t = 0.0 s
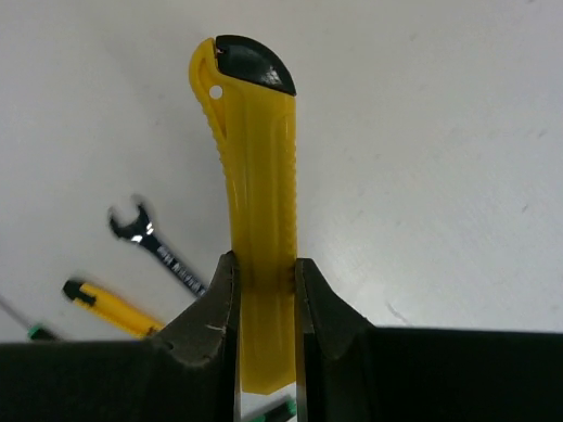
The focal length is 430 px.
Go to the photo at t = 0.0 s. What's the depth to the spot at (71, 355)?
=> Approx. 3.4 cm
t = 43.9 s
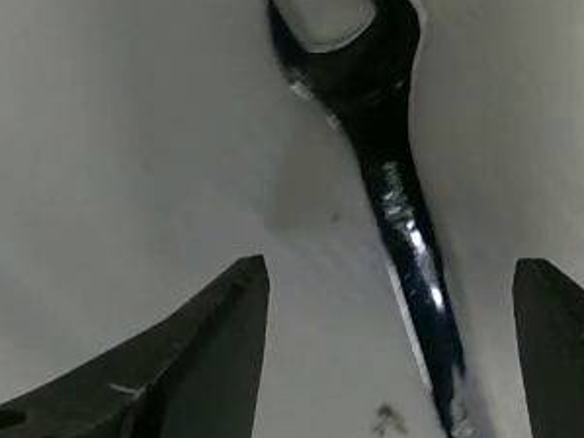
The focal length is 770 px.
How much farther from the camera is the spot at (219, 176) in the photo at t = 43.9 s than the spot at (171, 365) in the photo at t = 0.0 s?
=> 11.6 cm
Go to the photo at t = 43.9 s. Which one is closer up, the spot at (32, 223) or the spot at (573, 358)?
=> The spot at (573, 358)
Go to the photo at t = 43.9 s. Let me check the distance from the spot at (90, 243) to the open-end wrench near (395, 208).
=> Approx. 6.7 cm
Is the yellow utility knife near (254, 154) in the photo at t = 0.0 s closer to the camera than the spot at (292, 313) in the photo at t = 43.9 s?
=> Yes
